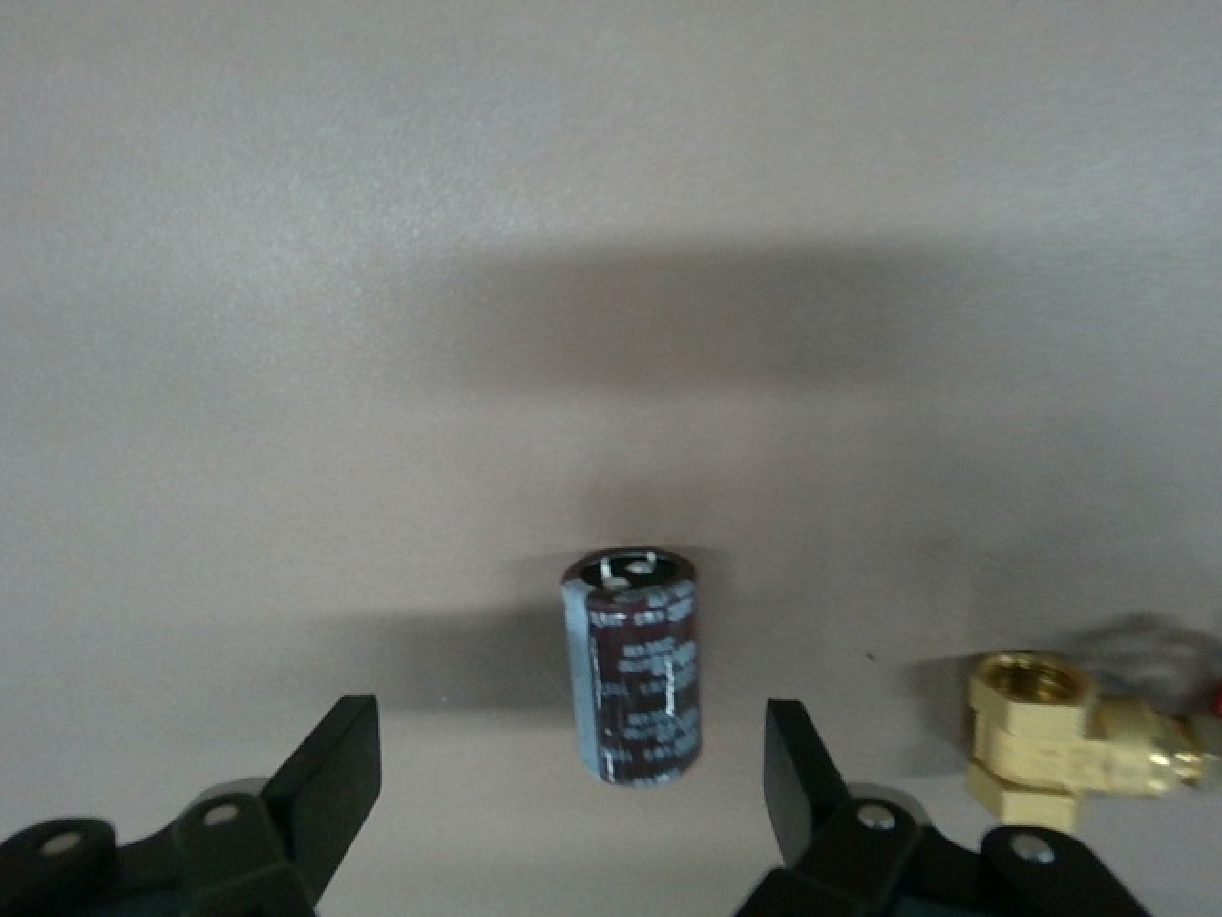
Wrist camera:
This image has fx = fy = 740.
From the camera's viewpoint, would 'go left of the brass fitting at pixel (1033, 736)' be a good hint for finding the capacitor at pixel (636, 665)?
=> Yes
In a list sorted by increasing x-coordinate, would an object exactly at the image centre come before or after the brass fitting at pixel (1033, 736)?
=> Before
